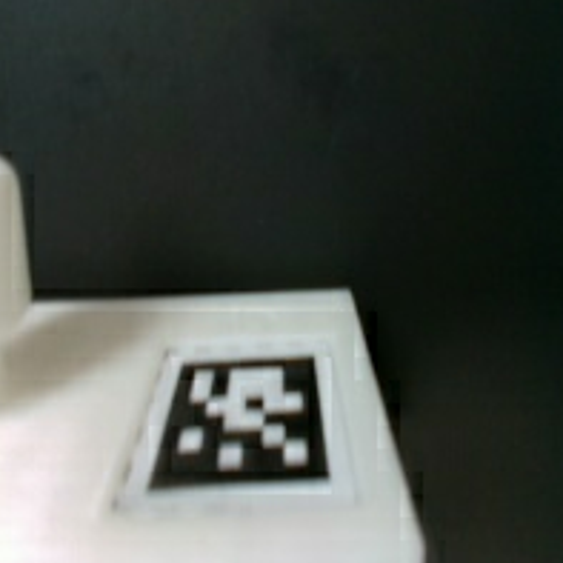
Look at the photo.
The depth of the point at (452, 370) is 3.4 in.
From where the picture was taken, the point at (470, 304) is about 3.4 in away.
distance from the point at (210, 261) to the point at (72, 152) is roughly 1.1 in
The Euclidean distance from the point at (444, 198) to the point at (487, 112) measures 0.4 in.
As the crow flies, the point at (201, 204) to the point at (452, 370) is 2.0 in.
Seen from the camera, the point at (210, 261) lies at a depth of 3.5 in.
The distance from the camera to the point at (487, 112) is 3.1 in.
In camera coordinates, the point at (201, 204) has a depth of 3.4 in.
